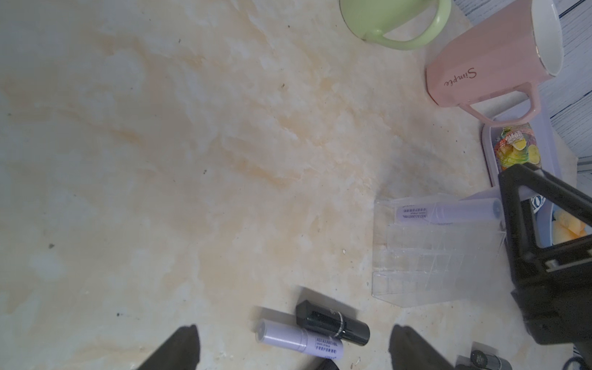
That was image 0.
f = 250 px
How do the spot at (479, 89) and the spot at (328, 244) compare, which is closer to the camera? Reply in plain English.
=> Looks like the spot at (328, 244).
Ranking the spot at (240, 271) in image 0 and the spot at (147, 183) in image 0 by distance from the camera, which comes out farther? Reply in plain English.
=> The spot at (240, 271) in image 0 is deeper.
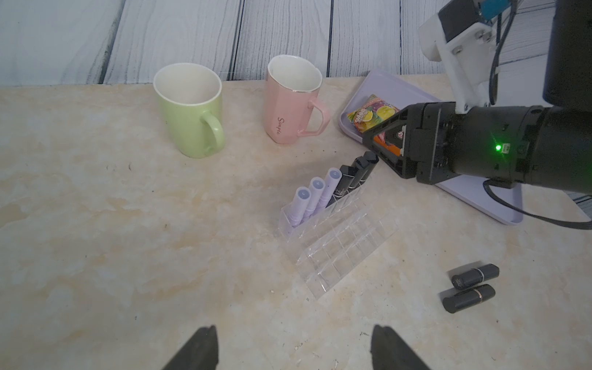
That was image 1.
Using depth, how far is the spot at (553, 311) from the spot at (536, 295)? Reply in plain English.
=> 2.7 centimetres or so.
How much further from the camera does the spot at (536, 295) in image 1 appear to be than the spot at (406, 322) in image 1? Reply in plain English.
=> The gap is 7.5 centimetres.
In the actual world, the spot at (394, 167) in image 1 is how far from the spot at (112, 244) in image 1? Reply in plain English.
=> Estimated: 32.4 centimetres.
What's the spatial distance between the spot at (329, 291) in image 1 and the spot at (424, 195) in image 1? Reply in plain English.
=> I'd say 25.2 centimetres.
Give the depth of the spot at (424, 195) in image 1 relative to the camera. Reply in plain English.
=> Close to 44.0 centimetres.
